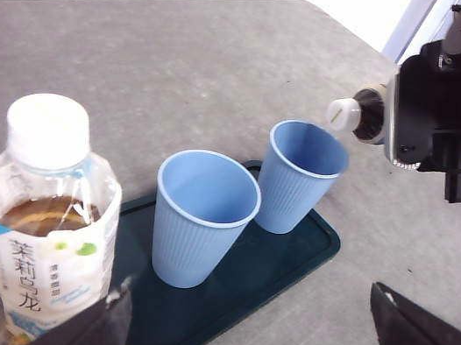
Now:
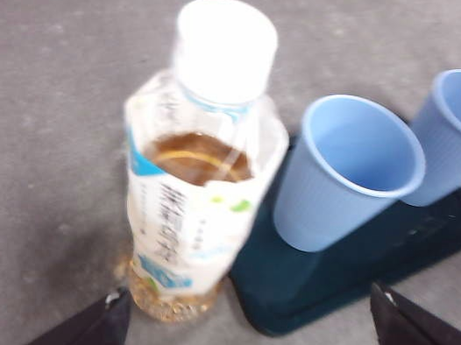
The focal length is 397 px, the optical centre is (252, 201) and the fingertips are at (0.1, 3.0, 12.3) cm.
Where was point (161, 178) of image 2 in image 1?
[9, 235]
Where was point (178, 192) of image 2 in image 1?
[25, 244]
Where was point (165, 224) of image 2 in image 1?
[21, 276]
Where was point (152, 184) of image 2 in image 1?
[2, 242]
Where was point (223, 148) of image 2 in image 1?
[63, 204]
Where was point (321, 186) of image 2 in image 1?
[180, 227]
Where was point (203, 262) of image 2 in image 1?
[67, 305]
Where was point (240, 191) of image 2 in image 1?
[81, 236]
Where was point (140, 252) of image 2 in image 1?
[9, 309]
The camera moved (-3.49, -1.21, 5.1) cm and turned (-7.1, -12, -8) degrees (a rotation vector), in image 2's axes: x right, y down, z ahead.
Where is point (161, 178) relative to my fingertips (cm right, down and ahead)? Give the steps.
In image 1: (9, 235)
Lens distortion: small
Without the rotation = (9, 235) rotated by (7.1, 12, 8) degrees = (112, 159)
Parallax in x = 112 − 161 = -49 px
Pixels from centre = 112 − 252 = -140 px
Depth = (focal length × move right − pixels from centre × move ahead) ÷ parallax = (397 × (-3.49) − (-140) × 5.1) ÷ (-49) = (-1385.53 − (-714)) ÷ (-49) = -671.53 ÷ (-49) = 13.7 cm
Right of the camera = (x − centre x) × depth ÷ focal length = (161 − 252) × 13.7 ÷ 397 = -3.1 cm
Down from the camera = (y − centre y) × depth ÷ focal length = (178 − 201) × 13.7 ÷ 397 = -0.8 cm
From the fingertips = (right, down, depth) − fingertips = (-3.1, -0.8, 13.7) − (0.1, 3.0, 12.3) = (-3.2, -3.8, 1.4) cm
Between the fingers? no
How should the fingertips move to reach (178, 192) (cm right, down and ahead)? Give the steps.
In image 1: (25, 244)
Lens distortion: small
Without the rotation = (25, 244) rotated by (7.1, 12, 8) degrees = (125, 169)
Parallax in x = 125 − 178 = -53 px
Pixels from centre = 125 − 252 = -127 px
Depth = (focal length × move right − pixels from centre × move ahead) ÷ parallax = (397 × (-3.49) − (-127) × 5.1) ÷ (-53) = (-1385.53 − (-647.7)) ÷ (-53) = -737.83 ÷ (-53) = 13.9 cm
Right of the camera = (x − centre x) × depth ÷ focal length = (178 − 252) × 13.9 ÷ 397 = -2.6 cm
Down from the camera = (y − centre y) × depth ÷ focal length = (192 − 201) × 13.9 ÷ 397 = -0.3 cm
From the fingertips = (right, down, depth) − fingertips = (-2.6, -0.3, 13.9) − (0.1, 3.0, 12.3) = (-2.7, -3.3, 1.6) cm
Between the fingers? no
